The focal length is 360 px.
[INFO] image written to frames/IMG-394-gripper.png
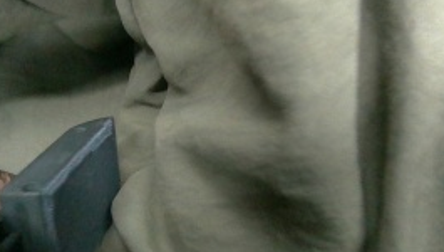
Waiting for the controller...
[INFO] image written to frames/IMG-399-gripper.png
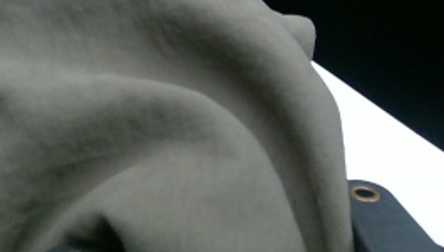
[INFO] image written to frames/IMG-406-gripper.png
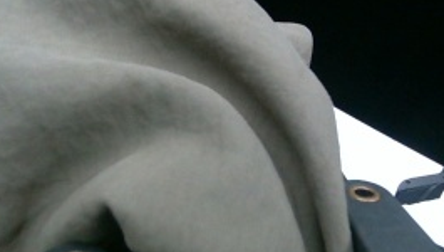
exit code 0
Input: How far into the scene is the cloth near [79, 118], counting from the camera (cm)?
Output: Roughly 6.9 cm from the viewpoint.
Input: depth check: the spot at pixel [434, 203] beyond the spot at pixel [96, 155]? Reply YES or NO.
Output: YES.
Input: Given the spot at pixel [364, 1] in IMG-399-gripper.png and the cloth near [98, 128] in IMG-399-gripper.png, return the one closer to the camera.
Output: The cloth near [98, 128] in IMG-399-gripper.png is in front.
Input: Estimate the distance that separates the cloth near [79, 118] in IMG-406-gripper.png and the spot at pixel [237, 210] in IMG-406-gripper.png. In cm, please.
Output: About 3.4 cm apart.
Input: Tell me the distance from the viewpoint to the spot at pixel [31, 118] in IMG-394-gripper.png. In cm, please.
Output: 13.7 cm, roughly.
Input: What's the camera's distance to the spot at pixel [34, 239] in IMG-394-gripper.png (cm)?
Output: 6.5 cm or so.
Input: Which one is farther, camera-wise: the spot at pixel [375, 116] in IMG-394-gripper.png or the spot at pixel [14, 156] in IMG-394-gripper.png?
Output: The spot at pixel [14, 156] in IMG-394-gripper.png is deeper.
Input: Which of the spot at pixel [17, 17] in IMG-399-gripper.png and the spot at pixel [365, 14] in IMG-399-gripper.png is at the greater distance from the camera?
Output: The spot at pixel [365, 14] in IMG-399-gripper.png is farther.
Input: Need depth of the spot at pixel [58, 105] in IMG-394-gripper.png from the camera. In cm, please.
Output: Depth: 13.7 cm.
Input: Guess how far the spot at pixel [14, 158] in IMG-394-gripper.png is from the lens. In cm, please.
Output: Its depth is about 13.2 cm.
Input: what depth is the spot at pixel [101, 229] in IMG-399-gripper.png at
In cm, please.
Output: 6.6 cm or so.
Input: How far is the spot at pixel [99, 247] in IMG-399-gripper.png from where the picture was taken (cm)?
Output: The camera is 6.7 cm from the spot at pixel [99, 247] in IMG-399-gripper.png.
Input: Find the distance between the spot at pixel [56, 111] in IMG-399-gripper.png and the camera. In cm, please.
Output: Maybe 6.8 cm.
